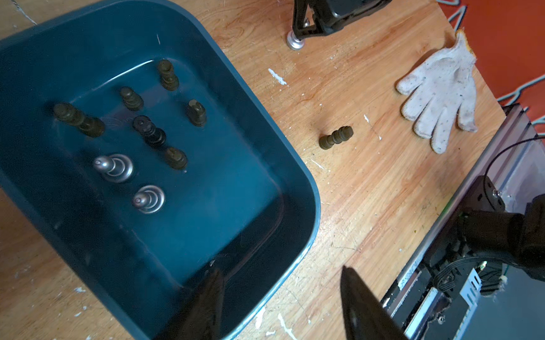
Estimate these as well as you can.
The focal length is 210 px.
nearer to lens (the spot at (211, 4) / the spot at (64, 145)) = spot at (64, 145)
dist the spot at (64, 145) to the spot at (211, 4) (cm) = 20.8
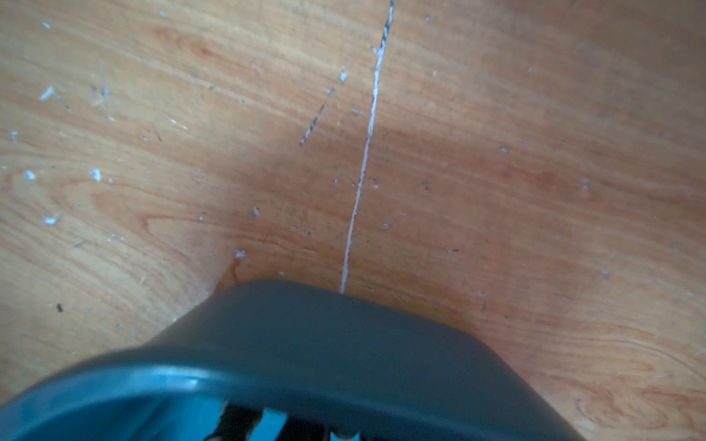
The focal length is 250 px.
nearer to lens (the spot at (513, 379) / the spot at (113, 229)) = spot at (513, 379)
dist the spot at (207, 53) to the spot at (583, 297) (cm) = 18.4
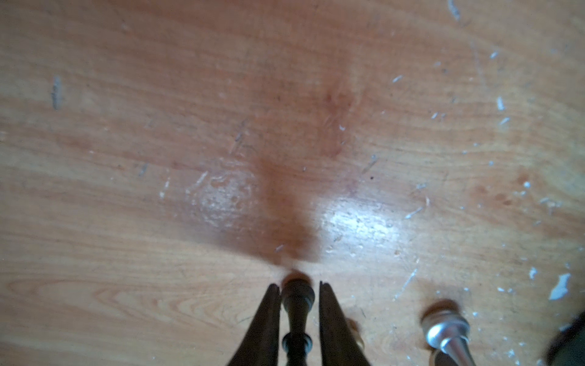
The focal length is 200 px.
nearer to lens (the spot at (249, 147) / the spot at (512, 283)) = spot at (249, 147)
dist the spot at (512, 283) to the spot at (303, 352) (cm) = 12.5
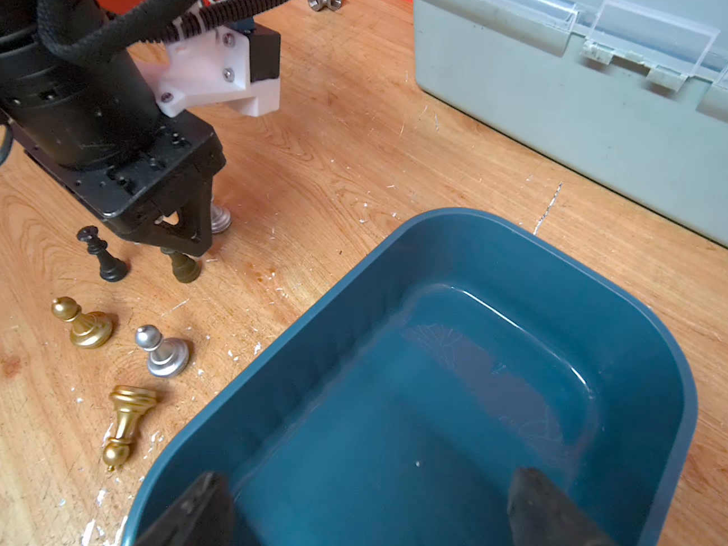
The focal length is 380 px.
nearer to lens (the spot at (254, 215) / the spot at (682, 529)) = spot at (682, 529)
dist the spot at (692, 314) to the spot at (604, 392) (cm) = 10.7
